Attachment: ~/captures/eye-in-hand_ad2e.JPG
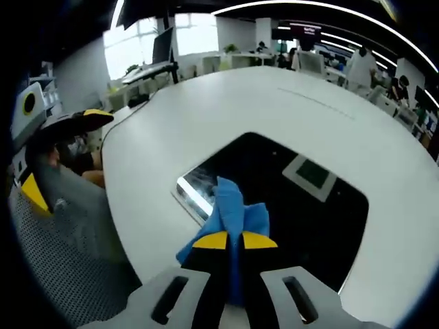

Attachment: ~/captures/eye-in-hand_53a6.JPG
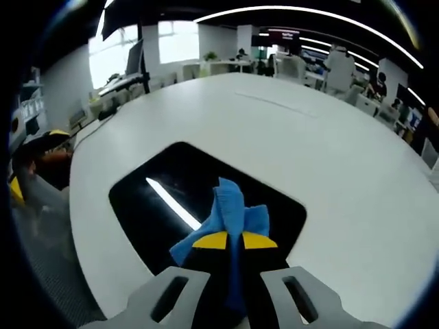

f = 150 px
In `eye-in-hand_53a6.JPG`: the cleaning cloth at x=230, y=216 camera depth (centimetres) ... 12
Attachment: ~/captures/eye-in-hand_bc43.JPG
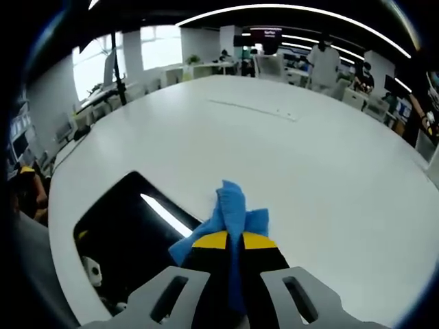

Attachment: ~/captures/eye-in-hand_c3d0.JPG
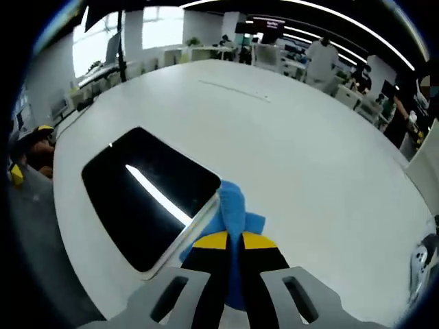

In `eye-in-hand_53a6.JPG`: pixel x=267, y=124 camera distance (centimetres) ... 30
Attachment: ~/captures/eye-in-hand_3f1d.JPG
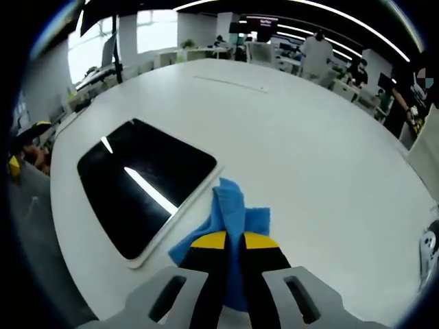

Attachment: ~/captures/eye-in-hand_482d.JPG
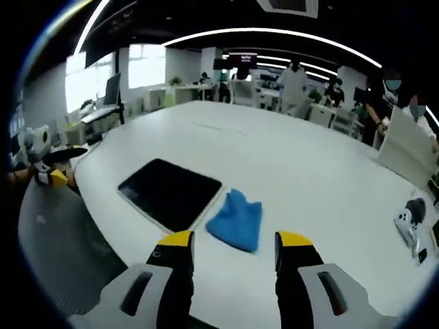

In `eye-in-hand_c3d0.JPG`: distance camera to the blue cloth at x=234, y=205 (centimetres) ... 12
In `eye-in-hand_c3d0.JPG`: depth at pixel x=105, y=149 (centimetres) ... 20
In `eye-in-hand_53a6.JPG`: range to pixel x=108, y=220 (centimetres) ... 13
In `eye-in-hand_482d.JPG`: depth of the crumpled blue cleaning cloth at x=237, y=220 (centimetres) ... 24
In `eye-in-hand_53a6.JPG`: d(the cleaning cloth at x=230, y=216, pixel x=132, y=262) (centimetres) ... 12
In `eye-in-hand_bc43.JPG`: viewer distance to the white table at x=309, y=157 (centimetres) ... 22
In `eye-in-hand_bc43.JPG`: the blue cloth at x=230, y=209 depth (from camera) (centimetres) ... 12
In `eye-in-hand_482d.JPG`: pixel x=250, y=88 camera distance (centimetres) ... 190
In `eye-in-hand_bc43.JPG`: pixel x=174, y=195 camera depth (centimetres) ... 17
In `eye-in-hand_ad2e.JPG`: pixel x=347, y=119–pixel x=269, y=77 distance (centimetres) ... 47
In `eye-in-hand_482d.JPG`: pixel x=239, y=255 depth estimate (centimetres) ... 20
